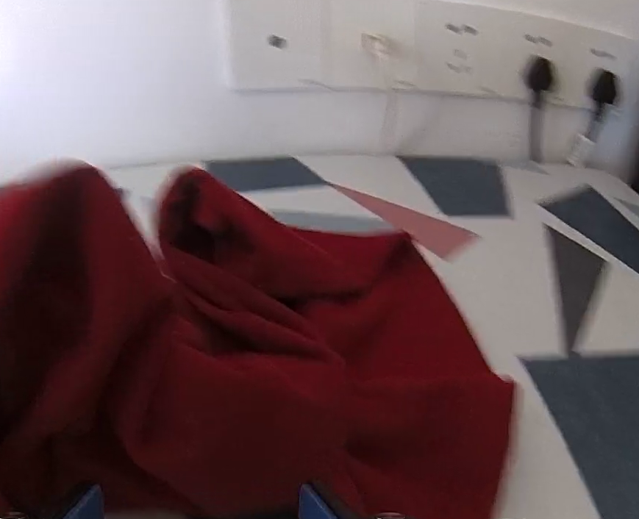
| farther one between the surface at (613, 514) and the surface at (163, 88) | The surface at (163, 88). |
| camera depth of the surface at (32, 135) | 46.0 centimeters. |
| depth excess of the surface at (379, 116) over the surface at (592, 448) | 27.1 centimeters. |
| depth to the surface at (531, 45) | 48.6 centimeters. |
